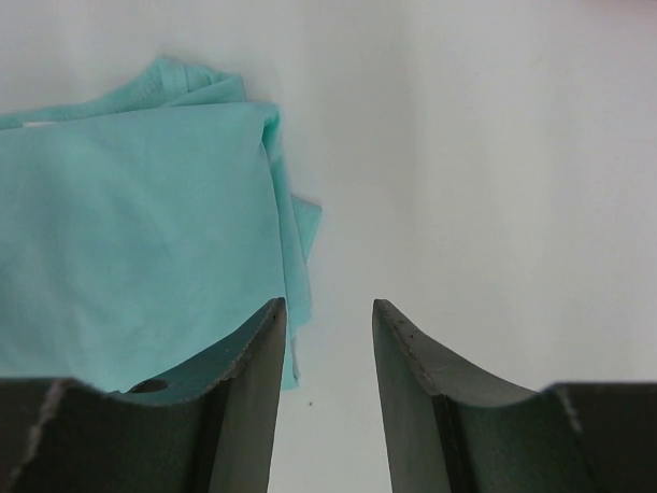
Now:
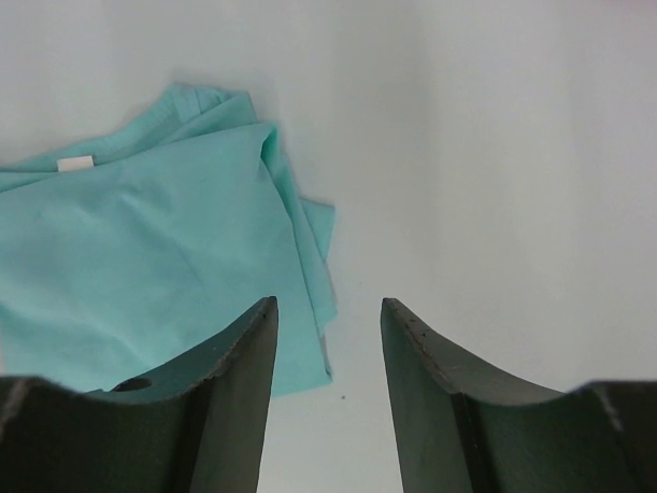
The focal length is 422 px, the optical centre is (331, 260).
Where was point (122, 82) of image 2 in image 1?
[104, 49]
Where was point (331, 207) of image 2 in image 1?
[318, 206]
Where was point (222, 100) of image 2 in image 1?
[212, 81]
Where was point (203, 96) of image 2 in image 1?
[193, 73]
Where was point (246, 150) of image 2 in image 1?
[234, 135]
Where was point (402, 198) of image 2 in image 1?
[390, 203]
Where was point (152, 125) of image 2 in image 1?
[133, 98]
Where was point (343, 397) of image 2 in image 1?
[311, 403]
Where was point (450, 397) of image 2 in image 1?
on the gripper
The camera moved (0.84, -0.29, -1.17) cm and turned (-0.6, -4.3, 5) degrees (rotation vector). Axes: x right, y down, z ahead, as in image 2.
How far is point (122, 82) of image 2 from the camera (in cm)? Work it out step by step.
Same point in image 1: (104, 49)
Lens distortion: small
Corrected for the turn = (104, 49) rotated by (0.6, 4.3, -5) degrees = (125, 70)
Disparity in y = 70 - 82 = -12 px
Pixels from centre = 70 - 260 = -190 px
Depth = (focal length × move down - pixels from centre × move ahead) / disparity = (422 × (-0.29) - (-190) × (-1.17)) / (-12) = (-122.38 - 222.3) / (-12) = -344.68 / (-12) = 28.7 cm
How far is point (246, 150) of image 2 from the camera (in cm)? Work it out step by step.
Same point in image 1: (234, 135)
Lens distortion: small
Corrected for the turn = (234, 135) rotated by (0.6, 4.3, -5) degrees = (256, 140)
Disparity in x = 256 - 246 = 10 px
Pixels from centre = 256 - 331 = -75 px
Depth = (focal length × move right - pixels from centre × move ahead) / disparity = (422 × 0.84 - (-75) × (-1.17)) / 10 = (354.48 - 87.75) / 10 = 266.73 / 10 = 26.7 cm
